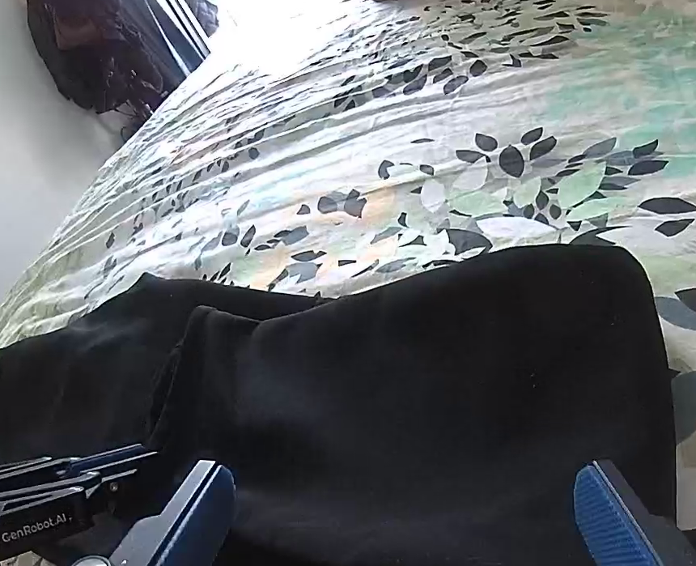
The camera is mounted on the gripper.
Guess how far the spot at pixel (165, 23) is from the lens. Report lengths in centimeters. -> About 250 centimeters.
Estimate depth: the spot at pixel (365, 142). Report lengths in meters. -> Roughly 0.50 meters from the viewpoint.
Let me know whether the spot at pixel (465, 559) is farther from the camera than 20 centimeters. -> no
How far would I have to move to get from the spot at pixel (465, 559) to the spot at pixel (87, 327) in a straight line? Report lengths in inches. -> approx 15 inches
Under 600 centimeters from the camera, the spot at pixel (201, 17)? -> yes
